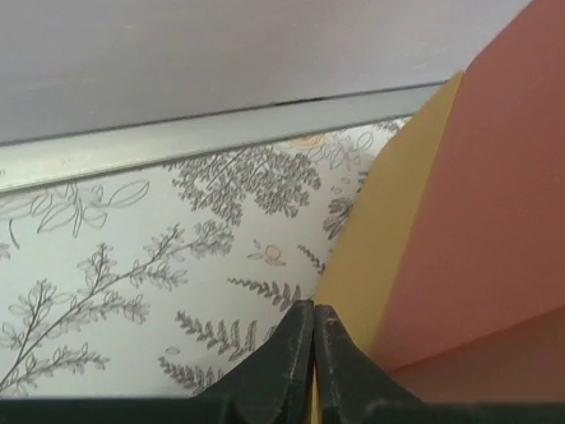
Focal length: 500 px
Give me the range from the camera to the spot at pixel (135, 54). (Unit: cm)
Approximately 22.2 cm.

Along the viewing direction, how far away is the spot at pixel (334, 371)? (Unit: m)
Approximately 0.089 m.

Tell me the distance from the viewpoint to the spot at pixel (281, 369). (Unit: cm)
Approximately 9.1 cm.

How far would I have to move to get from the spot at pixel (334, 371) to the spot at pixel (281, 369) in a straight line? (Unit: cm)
Approximately 1.0 cm.

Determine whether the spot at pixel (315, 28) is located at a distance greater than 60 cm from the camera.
No.

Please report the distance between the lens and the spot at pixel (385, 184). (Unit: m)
Approximately 0.240 m.

